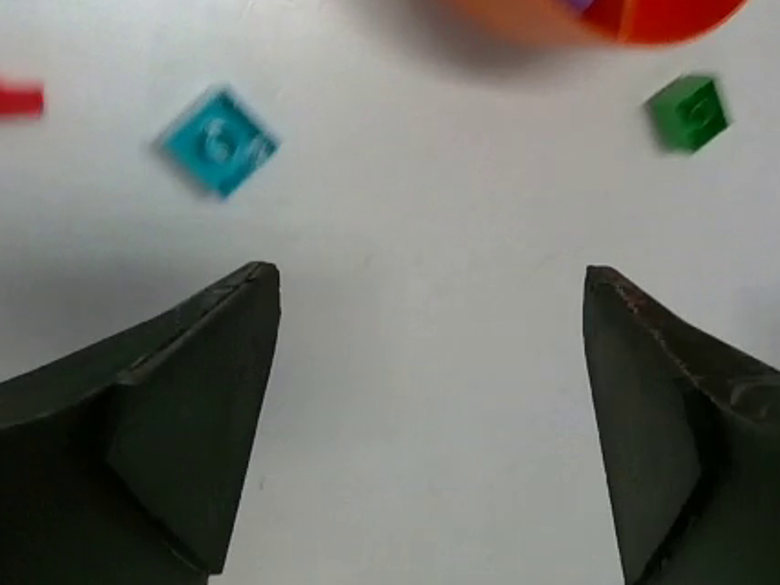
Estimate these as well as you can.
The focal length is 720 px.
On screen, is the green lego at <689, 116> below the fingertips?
no
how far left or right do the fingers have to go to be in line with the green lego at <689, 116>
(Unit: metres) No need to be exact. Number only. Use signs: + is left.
-0.13
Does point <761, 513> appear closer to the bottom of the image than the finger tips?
yes
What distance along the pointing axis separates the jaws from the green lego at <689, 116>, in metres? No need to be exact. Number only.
0.19
